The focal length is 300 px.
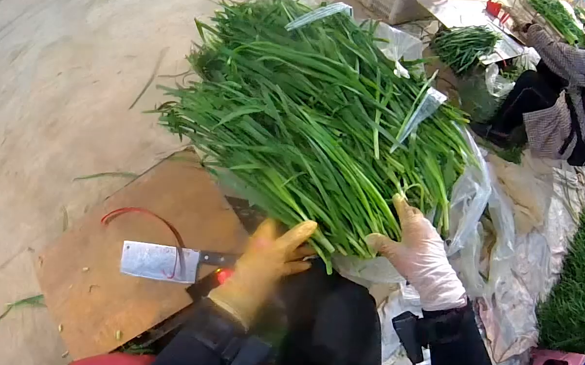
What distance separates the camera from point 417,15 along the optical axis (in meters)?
1.434

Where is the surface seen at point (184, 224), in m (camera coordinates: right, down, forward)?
(-0.218, 0.082, 0.575)

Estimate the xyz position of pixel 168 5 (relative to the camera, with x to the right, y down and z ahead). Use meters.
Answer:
(-0.599, -0.927, 1.237)

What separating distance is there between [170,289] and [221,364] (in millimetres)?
290

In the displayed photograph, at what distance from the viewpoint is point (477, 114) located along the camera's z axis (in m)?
1.069

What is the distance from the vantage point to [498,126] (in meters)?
1.096

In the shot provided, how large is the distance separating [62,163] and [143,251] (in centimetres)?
67.7

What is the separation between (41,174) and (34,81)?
563mm

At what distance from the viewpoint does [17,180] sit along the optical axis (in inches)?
30.64

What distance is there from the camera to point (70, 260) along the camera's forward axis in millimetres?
510

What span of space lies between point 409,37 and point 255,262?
0.498 m

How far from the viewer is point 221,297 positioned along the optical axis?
0.330 m

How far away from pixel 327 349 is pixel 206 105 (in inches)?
17.70

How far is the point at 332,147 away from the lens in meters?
0.441

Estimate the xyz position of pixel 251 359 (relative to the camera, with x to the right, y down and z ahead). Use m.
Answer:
(-0.043, 0.196, 0.287)

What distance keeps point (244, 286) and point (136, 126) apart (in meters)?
0.882

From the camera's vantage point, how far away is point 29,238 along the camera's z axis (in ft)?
2.296

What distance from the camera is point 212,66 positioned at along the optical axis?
54.6cm
